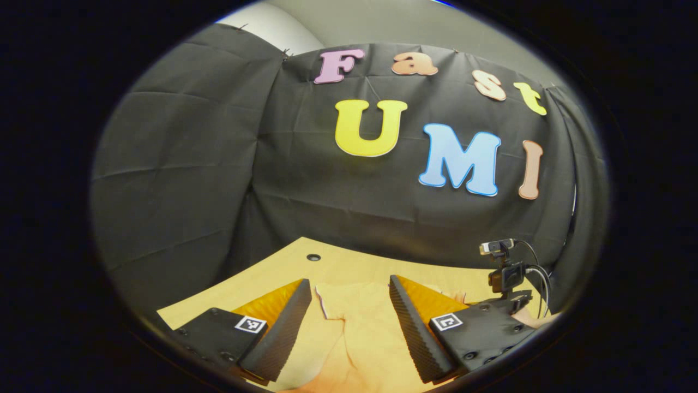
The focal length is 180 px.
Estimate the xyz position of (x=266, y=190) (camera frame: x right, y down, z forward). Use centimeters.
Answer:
(-50.7, -7.8, 97.7)

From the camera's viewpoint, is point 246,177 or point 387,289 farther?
point 246,177

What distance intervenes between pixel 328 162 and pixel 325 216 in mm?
310

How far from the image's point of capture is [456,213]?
66.5cm

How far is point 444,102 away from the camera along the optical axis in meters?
0.639

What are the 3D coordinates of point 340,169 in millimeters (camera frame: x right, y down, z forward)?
(-47, -177, 836)

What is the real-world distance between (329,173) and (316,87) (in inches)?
25.76

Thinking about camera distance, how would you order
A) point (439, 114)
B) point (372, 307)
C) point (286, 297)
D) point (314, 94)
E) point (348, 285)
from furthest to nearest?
point (314, 94), point (439, 114), point (348, 285), point (372, 307), point (286, 297)

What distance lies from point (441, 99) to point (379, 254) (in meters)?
0.941

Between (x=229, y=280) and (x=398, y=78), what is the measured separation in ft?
4.155

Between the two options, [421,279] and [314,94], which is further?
[314,94]

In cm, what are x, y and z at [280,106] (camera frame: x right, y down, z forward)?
(-46.0, -71.1, 92.9)

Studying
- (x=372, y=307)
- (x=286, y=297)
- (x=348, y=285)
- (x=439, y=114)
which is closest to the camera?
(x=286, y=297)

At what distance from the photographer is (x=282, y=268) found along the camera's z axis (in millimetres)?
556

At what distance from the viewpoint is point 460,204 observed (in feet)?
2.149

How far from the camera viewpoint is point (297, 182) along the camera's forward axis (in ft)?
2.986

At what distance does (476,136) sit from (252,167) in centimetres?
131.2

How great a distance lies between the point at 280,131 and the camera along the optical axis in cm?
93.4

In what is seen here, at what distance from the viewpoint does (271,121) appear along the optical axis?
0.952 metres

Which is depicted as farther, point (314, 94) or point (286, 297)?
point (314, 94)

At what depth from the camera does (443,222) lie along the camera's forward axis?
688 millimetres

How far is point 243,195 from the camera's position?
38.49 inches

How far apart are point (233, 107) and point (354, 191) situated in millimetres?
980
